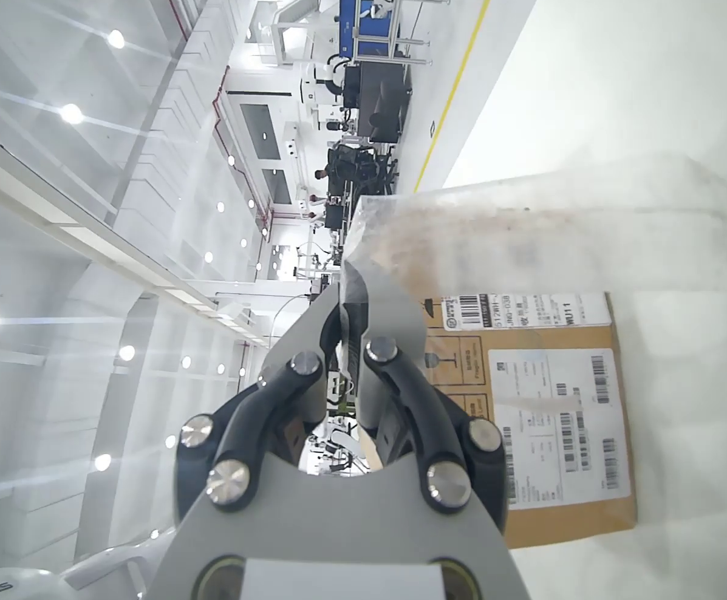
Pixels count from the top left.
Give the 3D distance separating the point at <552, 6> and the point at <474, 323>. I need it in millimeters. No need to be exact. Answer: ~329 millimeters
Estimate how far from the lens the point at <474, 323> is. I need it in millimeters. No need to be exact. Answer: ~209 millimeters
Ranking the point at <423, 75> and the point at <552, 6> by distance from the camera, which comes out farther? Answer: the point at <423, 75>
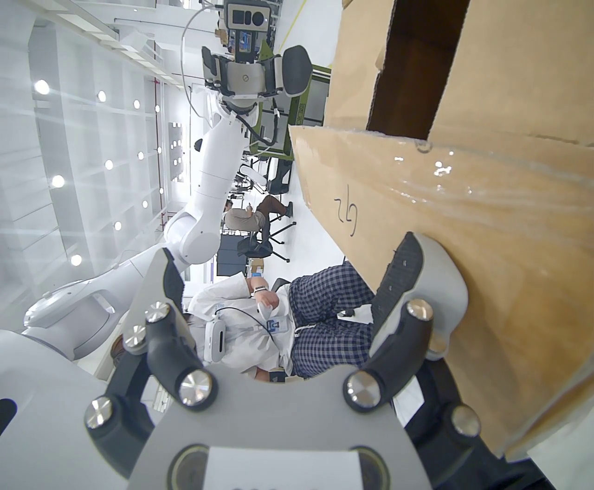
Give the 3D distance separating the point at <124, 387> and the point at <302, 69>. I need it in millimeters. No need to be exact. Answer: ~362 millimeters
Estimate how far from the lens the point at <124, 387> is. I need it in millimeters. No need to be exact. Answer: ~65 millimeters
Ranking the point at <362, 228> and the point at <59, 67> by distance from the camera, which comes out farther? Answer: the point at <59, 67>
